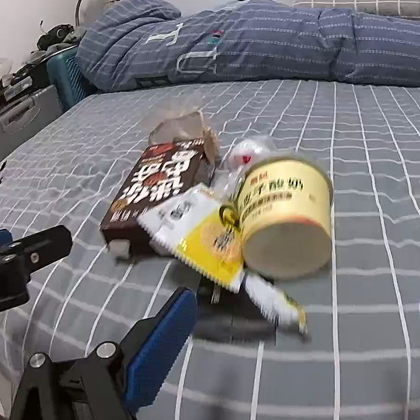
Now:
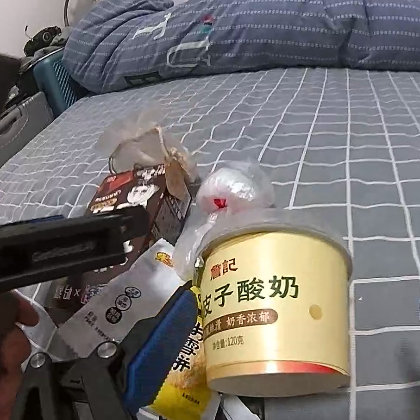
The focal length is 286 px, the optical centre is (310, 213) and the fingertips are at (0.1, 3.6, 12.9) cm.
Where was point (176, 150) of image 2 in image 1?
[210, 129]
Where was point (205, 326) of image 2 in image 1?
[245, 211]
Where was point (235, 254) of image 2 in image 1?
[267, 170]
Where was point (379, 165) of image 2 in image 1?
[356, 150]
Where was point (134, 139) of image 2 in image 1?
[177, 118]
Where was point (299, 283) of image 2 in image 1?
[303, 182]
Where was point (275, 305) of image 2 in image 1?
[290, 191]
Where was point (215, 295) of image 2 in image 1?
[253, 192]
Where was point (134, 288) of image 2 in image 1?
[189, 202]
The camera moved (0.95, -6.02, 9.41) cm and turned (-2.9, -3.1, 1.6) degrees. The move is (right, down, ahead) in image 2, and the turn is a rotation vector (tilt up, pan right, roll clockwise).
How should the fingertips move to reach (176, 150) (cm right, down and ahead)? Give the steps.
Match in image 1: (210, 129)
Lens distortion: large, but it mostly cancels out here
Without the rotation = (210, 129) rotated by (2.9, 3.1, -1.6) degrees = (223, 117)
Disparity in x = 223 − 176 = 47 px
Pixels from centre = 223 − 310 = -87 px
Depth = (focal length × move right − pixels from centre × move ahead) / disparity = (286 × 0.95 − (-87) × 9.41) / 47 = (271.7 − (-818.67)) / 47 = 1090.37 / 47 = 23.2 cm
Right of the camera ≈ -12.0 cm
Down from the camera ≈ -5.7 cm
Offset = (right, down, depth) − fingertips = (-12.0, -5.7, 23.2) − (0.1, 3.6, 12.9) = (-12.1, -9.3, 10.3) cm
Is that point where the fingertips would close? no
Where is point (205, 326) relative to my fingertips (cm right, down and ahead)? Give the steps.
Match in image 1: (245, 211)
Lens distortion: too large to triangulate
Depth by eye ≈ 11.1 cm
Right of the camera ≈ -4.5 cm
Down from the camera ≈ 4.9 cm
Offset = (right, down, depth) − fingertips = (-4.5, 4.9, 11.1) − (0.1, 3.6, 12.9) = (-4.6, 1.3, -1.8) cm
Is that point where the fingertips would close? maybe
